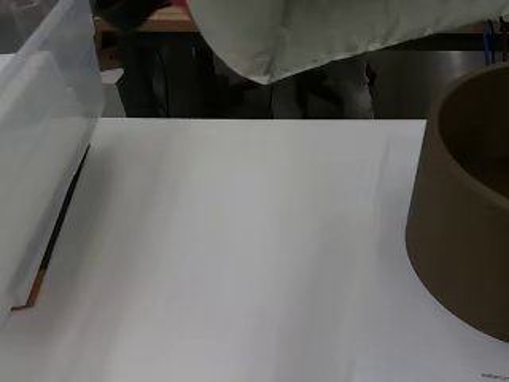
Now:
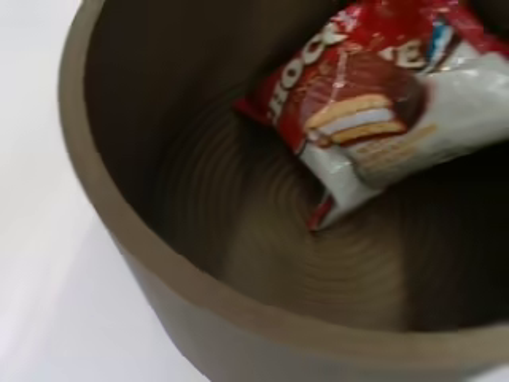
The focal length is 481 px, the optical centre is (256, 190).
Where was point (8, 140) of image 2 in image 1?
[249, 222]
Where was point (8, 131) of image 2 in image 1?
[247, 216]
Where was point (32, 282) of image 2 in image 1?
[288, 312]
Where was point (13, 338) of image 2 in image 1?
[284, 348]
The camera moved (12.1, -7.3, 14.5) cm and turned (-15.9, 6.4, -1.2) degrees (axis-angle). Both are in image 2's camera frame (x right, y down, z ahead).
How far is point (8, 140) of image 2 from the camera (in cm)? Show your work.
Match in image 1: (249, 222)
Lens distortion: small
Corrected for the turn = (249, 222) rotated by (15.9, -6.4, 1.2) degrees = (195, 86)
Disparity in x = 195 − 8 = 187 px
Pixels from centre = 195 − 256 = -61 px
Depth = (focal length × move right − pixels from centre × move ahead) / disparity = (481 × 12.1 − (-61) × 14.5) / 187 = (5820.1 − (-884.5)) / 187 = 6704.6 / 187 = 35.9 cm
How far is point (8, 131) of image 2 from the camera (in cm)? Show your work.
Match in image 1: (247, 216)
Lens distortion: small
Corrected for the turn = (247, 216) rotated by (15.9, -6.4, 1.2) degrees = (193, 79)
Disparity in x = 193 − 8 = 185 px
Pixels from centre = 193 − 256 = -63 px
Depth = (focal length × move right − pixels from centre × move ahead) / disparity = (481 × 12.1 − (-63) × 14.5) / 185 = (5820.1 − (-913.5)) / 185 = 6733.6 / 185 = 36.4 cm
